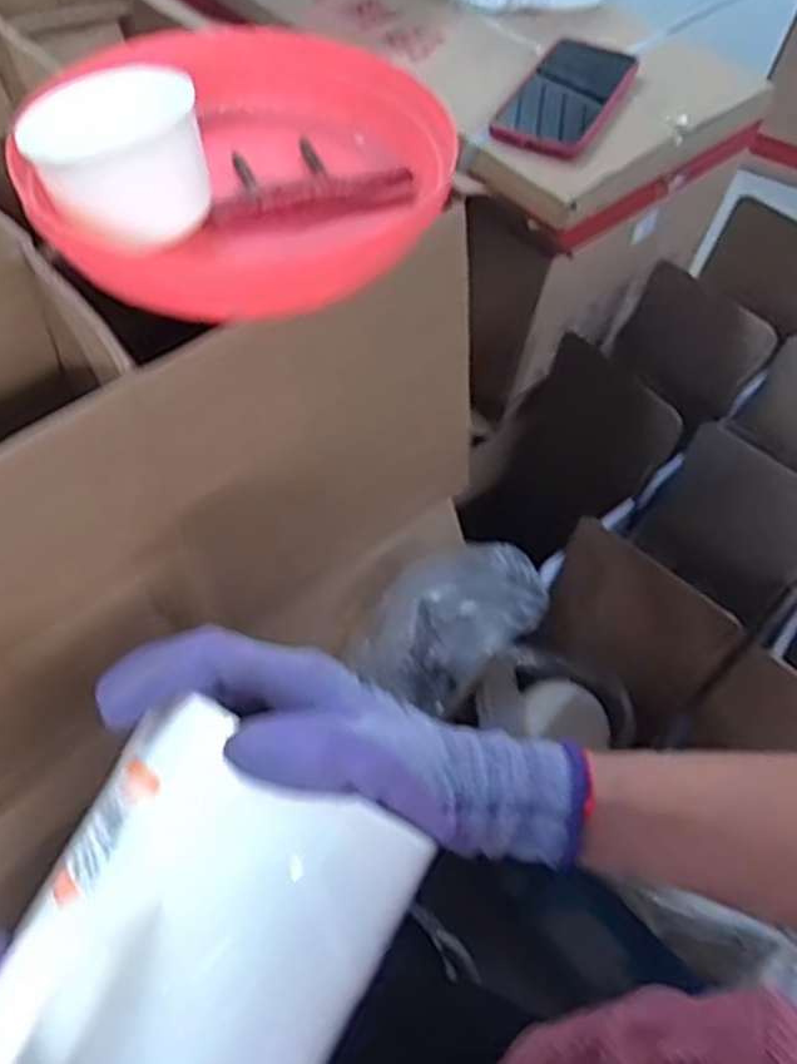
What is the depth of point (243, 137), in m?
0.460
